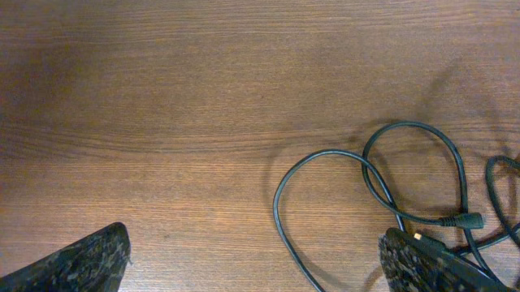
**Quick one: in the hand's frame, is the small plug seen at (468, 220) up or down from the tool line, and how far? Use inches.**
down: 4.3

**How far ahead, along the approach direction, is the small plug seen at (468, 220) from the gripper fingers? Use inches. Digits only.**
5.2

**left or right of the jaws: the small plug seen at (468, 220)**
right

